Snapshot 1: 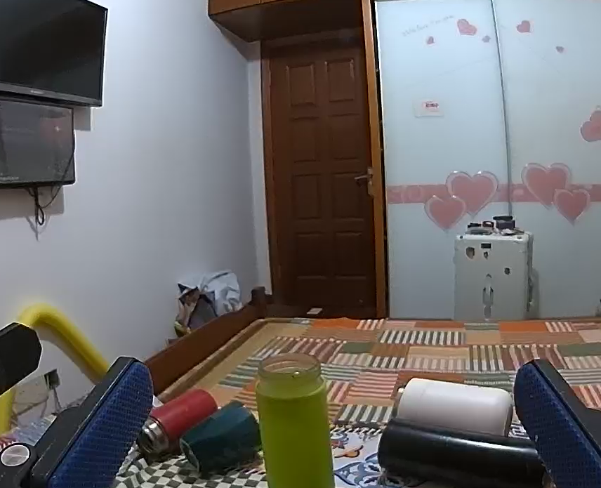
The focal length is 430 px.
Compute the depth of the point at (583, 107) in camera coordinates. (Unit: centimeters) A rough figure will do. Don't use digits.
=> one hundred ninety-three centimetres
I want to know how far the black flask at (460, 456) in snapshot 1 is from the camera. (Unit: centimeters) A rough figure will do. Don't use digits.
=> thirty-nine centimetres
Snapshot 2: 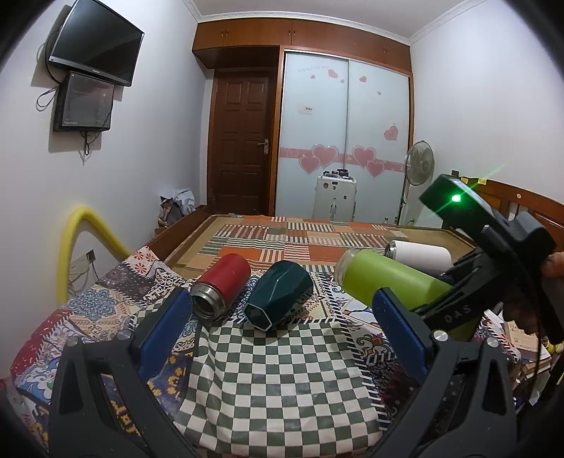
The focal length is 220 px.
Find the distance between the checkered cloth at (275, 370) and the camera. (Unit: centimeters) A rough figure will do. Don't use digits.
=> twenty centimetres
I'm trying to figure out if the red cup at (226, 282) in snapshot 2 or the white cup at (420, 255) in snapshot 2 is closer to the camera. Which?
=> the red cup
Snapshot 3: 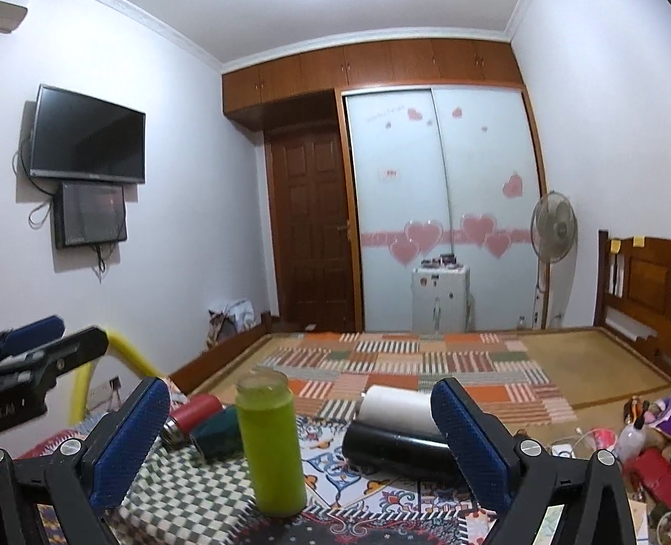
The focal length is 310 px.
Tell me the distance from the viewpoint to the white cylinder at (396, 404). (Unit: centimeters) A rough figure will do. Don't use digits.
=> forty-three centimetres
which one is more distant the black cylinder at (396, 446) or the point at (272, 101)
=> the point at (272, 101)
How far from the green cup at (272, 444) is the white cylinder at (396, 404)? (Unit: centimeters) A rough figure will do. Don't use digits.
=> twenty-one centimetres
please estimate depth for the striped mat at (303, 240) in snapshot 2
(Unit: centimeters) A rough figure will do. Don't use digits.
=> one hundred ten centimetres
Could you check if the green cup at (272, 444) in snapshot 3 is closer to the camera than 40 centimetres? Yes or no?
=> yes
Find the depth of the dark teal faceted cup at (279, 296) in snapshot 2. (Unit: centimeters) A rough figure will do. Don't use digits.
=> twenty-five centimetres
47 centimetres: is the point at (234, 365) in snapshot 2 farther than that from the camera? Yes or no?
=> no
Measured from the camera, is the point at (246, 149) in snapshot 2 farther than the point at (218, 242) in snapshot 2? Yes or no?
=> yes
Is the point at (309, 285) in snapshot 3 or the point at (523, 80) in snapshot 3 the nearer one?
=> the point at (523, 80) in snapshot 3
